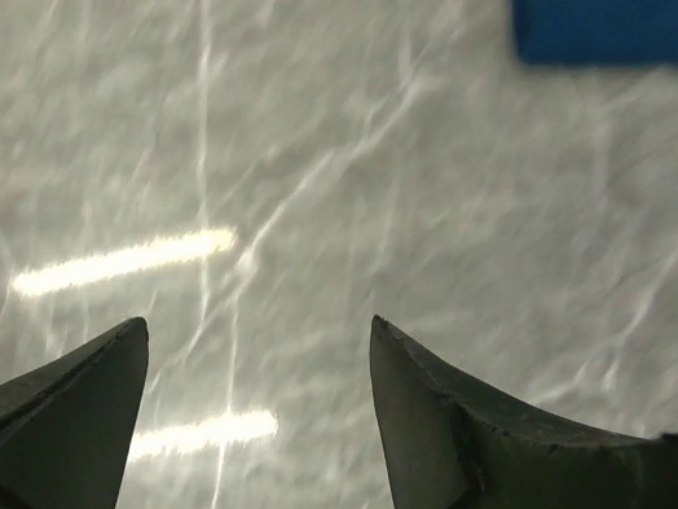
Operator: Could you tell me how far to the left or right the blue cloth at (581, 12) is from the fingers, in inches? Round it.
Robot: Right by 7in
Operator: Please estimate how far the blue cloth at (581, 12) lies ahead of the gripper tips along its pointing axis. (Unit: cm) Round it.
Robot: ~20cm
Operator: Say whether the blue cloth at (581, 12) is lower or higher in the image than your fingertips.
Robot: Higher
